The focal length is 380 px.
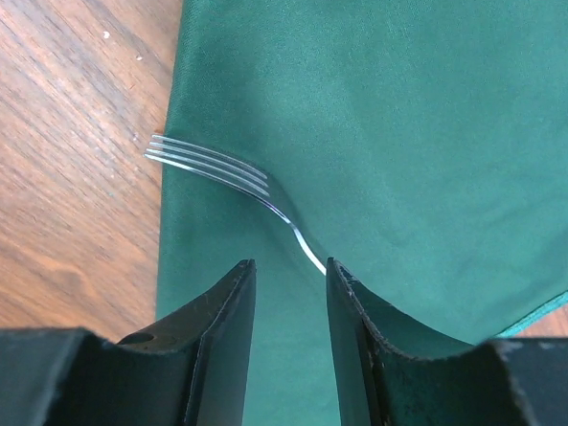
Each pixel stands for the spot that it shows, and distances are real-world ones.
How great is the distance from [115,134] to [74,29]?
0.119 feet

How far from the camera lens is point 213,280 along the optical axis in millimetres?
177

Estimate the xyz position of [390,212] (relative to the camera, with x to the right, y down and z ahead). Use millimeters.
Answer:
(52, 0, 183)

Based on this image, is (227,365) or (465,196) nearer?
(227,365)

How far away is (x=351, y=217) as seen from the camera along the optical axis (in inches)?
7.07

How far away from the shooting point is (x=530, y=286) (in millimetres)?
231

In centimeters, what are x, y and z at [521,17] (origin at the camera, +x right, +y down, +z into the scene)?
(9.9, -8.1, 15.5)

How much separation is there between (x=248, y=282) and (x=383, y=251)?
9.4 cm

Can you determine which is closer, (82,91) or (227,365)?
(227,365)

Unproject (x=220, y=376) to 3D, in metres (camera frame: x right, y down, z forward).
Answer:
(-0.013, 0.034, 0.078)

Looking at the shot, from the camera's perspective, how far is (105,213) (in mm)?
157

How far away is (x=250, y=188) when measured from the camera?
158mm

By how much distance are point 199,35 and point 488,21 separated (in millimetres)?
116

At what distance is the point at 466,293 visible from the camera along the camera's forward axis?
220mm

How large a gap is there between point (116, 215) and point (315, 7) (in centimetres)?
11.3

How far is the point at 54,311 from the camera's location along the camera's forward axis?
172 mm

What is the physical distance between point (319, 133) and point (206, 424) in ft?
0.387

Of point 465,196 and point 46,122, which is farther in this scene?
point 465,196

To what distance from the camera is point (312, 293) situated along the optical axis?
19.5cm

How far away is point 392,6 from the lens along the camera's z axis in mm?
141

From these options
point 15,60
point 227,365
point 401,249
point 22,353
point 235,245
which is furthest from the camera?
point 401,249

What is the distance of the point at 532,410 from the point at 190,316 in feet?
0.242

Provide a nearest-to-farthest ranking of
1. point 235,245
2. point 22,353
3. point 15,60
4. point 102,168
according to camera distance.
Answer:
1. point 22,353
2. point 15,60
3. point 102,168
4. point 235,245
